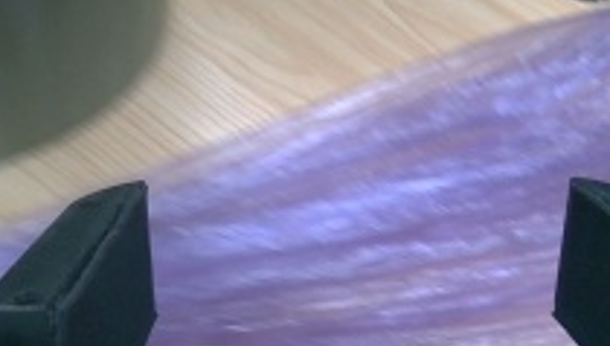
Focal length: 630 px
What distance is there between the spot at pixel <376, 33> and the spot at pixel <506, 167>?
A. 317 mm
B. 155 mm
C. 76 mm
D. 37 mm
C
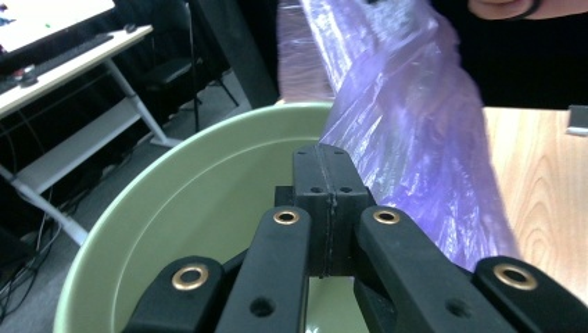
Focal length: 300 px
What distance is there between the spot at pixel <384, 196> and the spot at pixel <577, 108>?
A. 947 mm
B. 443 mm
B
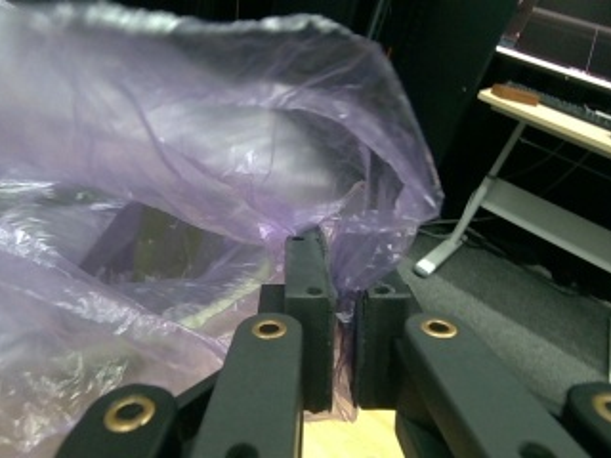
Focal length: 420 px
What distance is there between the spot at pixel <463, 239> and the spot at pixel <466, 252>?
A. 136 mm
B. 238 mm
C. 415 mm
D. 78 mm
D
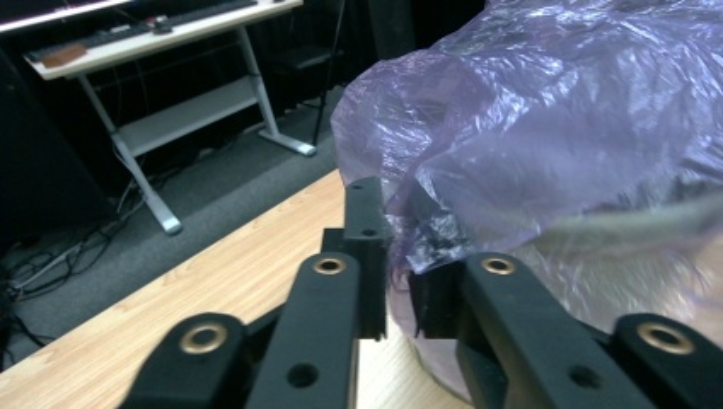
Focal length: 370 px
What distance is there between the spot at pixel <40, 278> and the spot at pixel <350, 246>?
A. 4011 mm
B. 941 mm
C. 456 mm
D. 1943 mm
D
